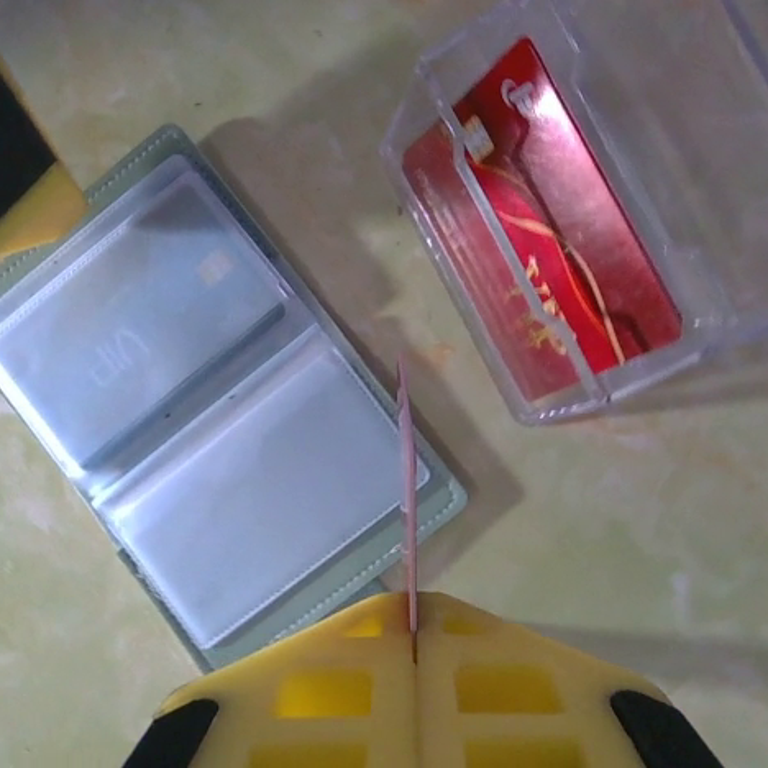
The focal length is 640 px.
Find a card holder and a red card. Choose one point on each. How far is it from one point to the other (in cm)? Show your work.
Card holder: at (158, 345), depth ≈ 20.6 cm
Red card: at (548, 192), depth ≈ 17.0 cm
Difference across the image ≈ 12.4 cm
Depth difference = 20.6 − 17.0 = 3.6 cm
Distance = √(difference across the image² + depth difference²) = √(12.4² + 3.6²) = 12.9 cm
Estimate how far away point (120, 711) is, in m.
0.22
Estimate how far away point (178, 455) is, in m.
0.21
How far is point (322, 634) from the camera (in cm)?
7.7
